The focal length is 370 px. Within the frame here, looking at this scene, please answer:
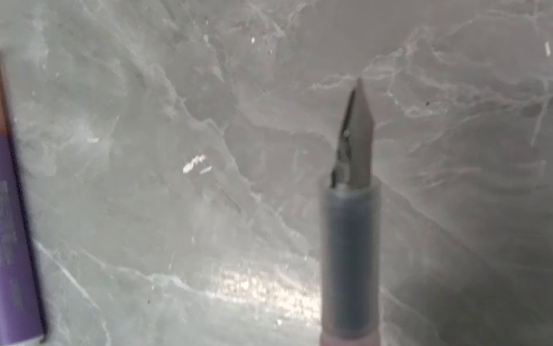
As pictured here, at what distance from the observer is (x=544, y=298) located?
101mm

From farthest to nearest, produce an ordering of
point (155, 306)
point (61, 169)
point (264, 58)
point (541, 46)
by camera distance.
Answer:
point (61, 169), point (155, 306), point (264, 58), point (541, 46)

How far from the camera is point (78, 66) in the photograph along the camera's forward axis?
0.19 m

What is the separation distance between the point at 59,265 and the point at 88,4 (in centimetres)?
11.3

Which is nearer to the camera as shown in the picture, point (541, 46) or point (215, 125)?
point (541, 46)

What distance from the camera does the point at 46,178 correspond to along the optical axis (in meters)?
0.20

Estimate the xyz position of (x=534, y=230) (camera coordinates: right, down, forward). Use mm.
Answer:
(83, 17, 104)

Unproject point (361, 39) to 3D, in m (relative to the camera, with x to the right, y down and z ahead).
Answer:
(0.031, -0.045, 0.131)

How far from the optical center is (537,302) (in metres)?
0.10

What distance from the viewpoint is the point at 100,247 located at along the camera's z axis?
0.18 m

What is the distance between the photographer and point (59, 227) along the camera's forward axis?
0.636ft

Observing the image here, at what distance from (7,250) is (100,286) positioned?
4.6 centimetres

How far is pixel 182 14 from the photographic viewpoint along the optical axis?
164 millimetres

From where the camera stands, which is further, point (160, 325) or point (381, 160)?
point (160, 325)

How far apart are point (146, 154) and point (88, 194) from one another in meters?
0.04

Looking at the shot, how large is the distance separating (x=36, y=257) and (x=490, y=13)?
22.3cm

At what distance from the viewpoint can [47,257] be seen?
19.7 centimetres

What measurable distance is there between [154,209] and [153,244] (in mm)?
14

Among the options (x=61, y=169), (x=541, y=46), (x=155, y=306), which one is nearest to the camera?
(x=541, y=46)

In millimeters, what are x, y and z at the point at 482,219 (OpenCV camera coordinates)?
(69, 14, 111)

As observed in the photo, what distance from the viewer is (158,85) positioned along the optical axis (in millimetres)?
169

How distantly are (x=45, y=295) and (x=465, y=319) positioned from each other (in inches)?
7.62
